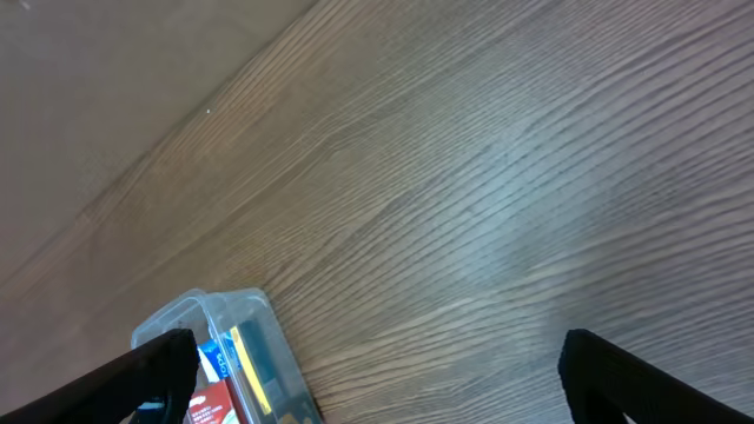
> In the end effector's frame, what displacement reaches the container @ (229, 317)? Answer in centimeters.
It's 16.1 centimeters left, 21.0 centimeters down and 25.9 centimeters forward.
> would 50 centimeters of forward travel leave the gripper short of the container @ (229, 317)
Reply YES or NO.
NO.
